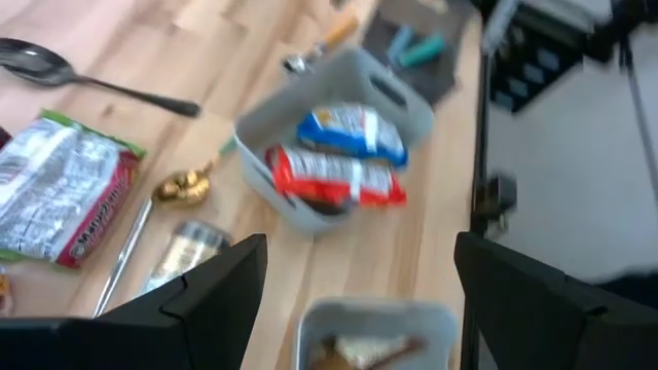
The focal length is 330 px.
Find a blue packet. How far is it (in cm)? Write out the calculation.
Location: (354, 131)
Edge pixels: (305, 116), (402, 143)
Span in the image = √((402 − 305)² + (143 − 116)²) = 101 px
Physical span ≈ 9.9 cm
Distance = focal length × physical span ÷ span in the image = 330 × 9.9 ÷ 101 = 32.3 cm
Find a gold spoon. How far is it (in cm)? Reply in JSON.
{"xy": [181, 187], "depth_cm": 32.1}
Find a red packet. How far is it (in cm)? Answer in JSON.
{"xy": [334, 177], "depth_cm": 27.7}
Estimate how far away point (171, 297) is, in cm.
6.4
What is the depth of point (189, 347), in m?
0.061
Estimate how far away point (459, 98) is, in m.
0.515
